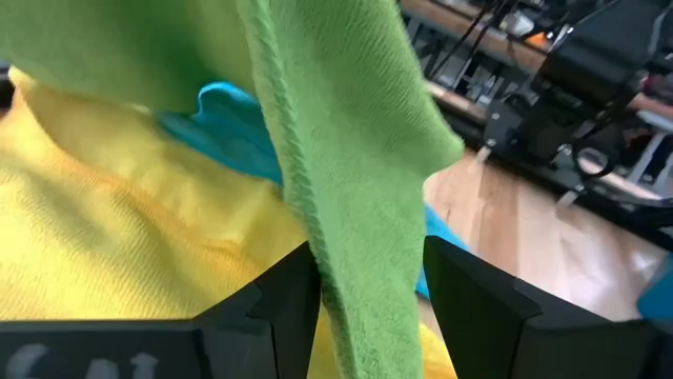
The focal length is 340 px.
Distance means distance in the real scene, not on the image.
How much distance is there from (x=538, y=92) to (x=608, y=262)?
0.609ft

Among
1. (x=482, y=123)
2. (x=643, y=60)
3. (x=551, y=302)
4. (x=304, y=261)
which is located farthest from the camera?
(x=482, y=123)

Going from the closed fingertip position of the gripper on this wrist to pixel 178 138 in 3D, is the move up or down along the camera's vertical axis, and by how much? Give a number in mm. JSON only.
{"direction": "up", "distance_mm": 57}

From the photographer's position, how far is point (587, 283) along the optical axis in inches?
11.12

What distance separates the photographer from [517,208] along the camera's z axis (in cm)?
34.3

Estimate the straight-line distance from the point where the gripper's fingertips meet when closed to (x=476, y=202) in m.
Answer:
0.248

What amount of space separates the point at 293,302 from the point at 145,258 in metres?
0.127

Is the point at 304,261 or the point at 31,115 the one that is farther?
the point at 31,115

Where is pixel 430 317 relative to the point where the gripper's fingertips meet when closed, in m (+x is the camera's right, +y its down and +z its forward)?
(0.044, 0.055, 0.093)

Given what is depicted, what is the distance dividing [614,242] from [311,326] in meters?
0.400

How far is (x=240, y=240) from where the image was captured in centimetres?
18.7

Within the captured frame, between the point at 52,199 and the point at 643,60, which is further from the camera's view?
the point at 643,60

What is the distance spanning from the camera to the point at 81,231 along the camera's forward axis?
16.2 centimetres

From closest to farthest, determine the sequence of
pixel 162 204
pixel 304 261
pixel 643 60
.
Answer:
pixel 304 261
pixel 162 204
pixel 643 60

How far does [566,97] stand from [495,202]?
13.3 cm

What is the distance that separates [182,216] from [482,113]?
1.407 ft

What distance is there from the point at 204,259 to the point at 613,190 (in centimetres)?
44.7

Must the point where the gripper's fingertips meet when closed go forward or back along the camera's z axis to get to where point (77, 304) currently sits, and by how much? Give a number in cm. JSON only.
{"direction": "forward", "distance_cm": 2.5}

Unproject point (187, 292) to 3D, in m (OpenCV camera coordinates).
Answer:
(-0.071, 0.046, 0.158)

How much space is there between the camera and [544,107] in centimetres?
37.0

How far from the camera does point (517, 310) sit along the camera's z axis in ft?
0.199

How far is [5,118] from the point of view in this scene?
0.208 m

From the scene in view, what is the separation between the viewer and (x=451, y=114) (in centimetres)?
45.6

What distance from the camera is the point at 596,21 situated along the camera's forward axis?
0.309 meters

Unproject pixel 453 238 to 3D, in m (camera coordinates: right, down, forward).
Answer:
(0.090, 0.036, 0.267)

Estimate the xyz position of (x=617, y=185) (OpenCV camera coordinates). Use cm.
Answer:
(33.1, -0.8, 40.1)

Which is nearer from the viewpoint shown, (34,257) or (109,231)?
(34,257)
